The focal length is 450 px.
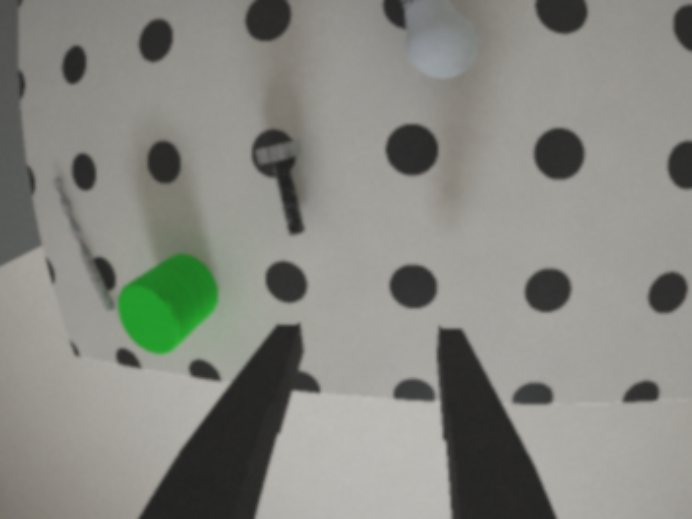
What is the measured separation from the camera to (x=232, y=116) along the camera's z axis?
0.479 ft

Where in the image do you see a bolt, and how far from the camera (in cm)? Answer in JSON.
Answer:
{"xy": [286, 181], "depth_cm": 13.9}

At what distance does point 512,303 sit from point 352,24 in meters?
0.106

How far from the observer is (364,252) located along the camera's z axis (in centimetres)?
15.1

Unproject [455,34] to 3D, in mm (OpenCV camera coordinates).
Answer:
(27, -59, 103)

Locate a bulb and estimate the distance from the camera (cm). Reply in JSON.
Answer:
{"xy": [433, 24], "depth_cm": 10.4}

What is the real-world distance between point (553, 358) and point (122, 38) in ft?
0.671

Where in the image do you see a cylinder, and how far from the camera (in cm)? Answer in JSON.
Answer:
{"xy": [168, 303], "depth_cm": 14.2}

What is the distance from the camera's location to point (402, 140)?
0.135 m

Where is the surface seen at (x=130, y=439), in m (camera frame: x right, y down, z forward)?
(-0.878, 0.699, 1.547)

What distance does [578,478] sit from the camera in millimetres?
1126

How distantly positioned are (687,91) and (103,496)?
8.292 ft

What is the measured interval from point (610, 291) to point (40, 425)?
7.971 ft

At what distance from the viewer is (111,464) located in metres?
1.674

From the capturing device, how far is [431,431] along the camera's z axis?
1175 millimetres

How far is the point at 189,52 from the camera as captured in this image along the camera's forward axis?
141 millimetres

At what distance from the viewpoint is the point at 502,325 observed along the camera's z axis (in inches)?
5.82
